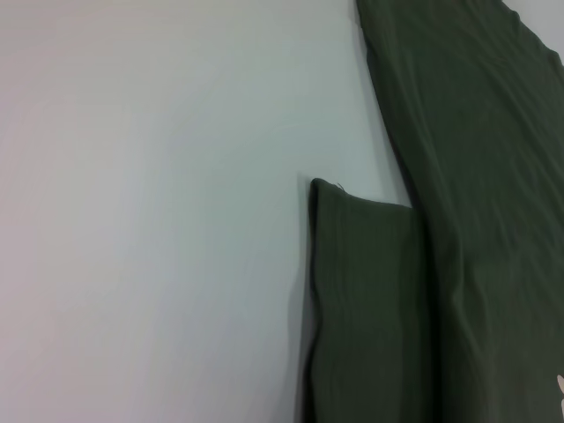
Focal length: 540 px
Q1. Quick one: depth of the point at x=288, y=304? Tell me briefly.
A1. The distance between the lens and the point at x=288, y=304 is 22.2 cm.

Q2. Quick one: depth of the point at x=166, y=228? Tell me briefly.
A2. The distance between the lens and the point at x=166, y=228 is 20.1 cm.

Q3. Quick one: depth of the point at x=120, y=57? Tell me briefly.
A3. The distance between the lens and the point at x=120, y=57 is 22.3 cm.

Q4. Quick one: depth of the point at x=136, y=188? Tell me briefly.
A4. The distance between the lens and the point at x=136, y=188 is 20.0 cm.

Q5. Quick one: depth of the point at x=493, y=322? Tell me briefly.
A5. The distance between the lens and the point at x=493, y=322 is 30.7 cm.

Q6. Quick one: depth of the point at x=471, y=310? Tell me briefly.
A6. The distance between the lens and the point at x=471, y=310 is 29.3 cm.

